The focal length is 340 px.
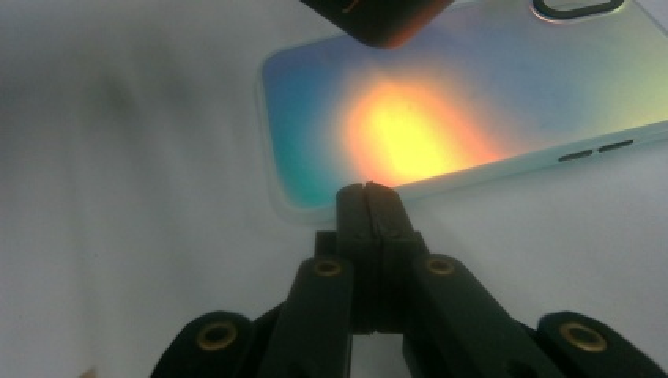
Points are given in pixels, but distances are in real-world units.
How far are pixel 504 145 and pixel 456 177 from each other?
0.85 inches

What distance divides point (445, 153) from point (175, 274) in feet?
0.336

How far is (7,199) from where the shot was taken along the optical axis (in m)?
0.139

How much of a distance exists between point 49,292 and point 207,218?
0.197 ft

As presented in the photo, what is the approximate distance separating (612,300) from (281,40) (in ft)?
0.509

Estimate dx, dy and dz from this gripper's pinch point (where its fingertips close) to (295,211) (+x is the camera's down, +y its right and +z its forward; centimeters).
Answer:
(0.1, -2.2, 0.1)

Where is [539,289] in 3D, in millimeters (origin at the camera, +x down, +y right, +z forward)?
(29, 60, 99)

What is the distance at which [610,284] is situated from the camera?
3.85 inches

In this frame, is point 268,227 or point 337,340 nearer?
point 337,340

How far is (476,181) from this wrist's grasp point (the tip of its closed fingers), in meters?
0.041

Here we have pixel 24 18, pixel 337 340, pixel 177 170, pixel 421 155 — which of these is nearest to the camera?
pixel 337 340

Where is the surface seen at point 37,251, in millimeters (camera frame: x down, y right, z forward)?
(23, -111, 127)

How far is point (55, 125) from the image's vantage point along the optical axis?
152 millimetres

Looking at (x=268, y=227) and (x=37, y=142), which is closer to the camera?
(x=268, y=227)

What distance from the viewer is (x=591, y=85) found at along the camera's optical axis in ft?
0.413

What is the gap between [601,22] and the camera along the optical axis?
137 millimetres

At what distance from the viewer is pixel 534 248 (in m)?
0.104

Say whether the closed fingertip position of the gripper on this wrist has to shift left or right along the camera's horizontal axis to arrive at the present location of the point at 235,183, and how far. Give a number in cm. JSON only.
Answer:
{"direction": "left", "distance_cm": 4.6}

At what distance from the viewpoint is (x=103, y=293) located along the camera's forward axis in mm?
117

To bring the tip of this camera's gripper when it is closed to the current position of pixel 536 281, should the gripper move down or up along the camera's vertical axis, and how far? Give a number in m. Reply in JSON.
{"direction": "down", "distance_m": 0.021}

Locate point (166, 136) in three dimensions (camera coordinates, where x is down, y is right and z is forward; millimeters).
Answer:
(-22, -70, 142)

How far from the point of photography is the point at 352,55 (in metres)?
0.146

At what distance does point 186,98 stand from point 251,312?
9.7 centimetres

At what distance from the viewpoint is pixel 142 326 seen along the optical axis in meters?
0.110

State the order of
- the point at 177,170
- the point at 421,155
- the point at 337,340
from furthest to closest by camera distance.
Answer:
the point at 177,170, the point at 421,155, the point at 337,340

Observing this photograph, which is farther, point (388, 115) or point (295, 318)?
point (388, 115)

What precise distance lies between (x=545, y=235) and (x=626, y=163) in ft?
0.128
